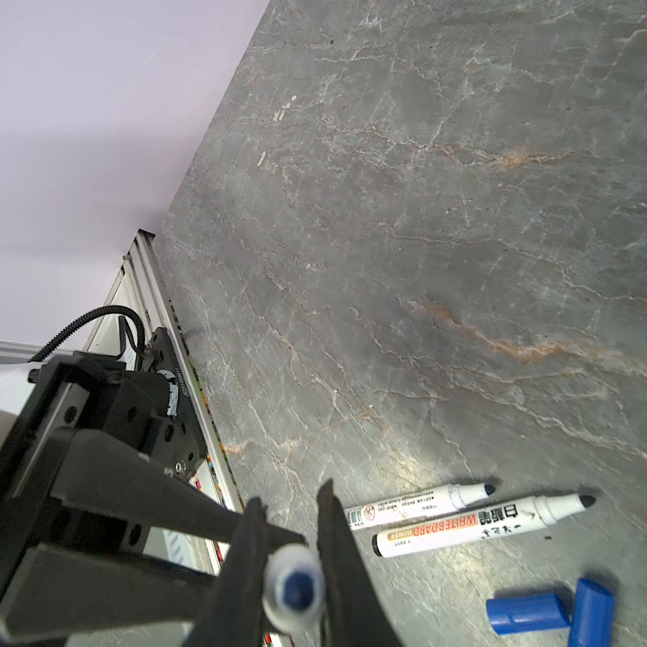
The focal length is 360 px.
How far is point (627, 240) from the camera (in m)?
0.183
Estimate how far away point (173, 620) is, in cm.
10.3
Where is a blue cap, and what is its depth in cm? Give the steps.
Pixel: (533, 612)
Edges: (488, 617), (563, 609)
Size in pixels = sqrt((563 - 488)^2 + (617 - 609)^2) = 75 px
Real size ≈ 3.5 cm
Distance = focal length * real size / size in pixels = 360 * 3.5 / 75 = 16.8 cm
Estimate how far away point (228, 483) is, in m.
0.368
